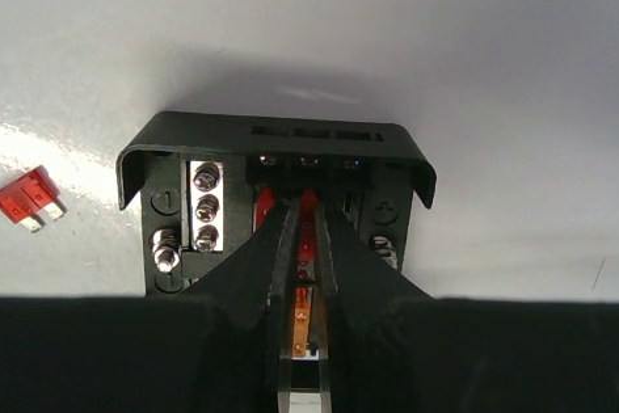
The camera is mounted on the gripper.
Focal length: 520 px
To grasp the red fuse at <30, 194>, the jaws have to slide left.
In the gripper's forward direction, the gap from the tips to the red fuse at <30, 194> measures 0.018 metres.
